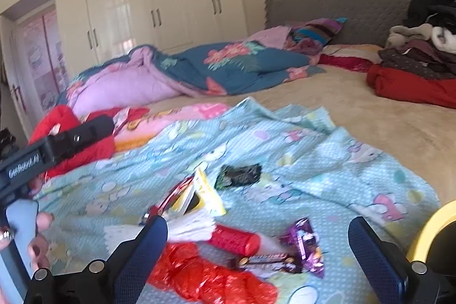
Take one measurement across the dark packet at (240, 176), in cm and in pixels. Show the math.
True size ≈ 7.7 cm
Endpoints: (216, 178), (260, 176)
Size in the image = sqrt((260 - 216)^2 + (178 - 176)^2) = 44 px
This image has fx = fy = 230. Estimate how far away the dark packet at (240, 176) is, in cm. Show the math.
Distance from the camera = focal length * true size / size in the image = 230 * 7.7 / 44 = 40.2 cm
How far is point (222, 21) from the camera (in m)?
2.626
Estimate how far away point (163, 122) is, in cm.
57.9
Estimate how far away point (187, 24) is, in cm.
240.6
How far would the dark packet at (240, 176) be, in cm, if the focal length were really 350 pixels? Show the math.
Distance from the camera = focal length * true size / size in the image = 350 * 7.7 / 44 = 61.2 cm
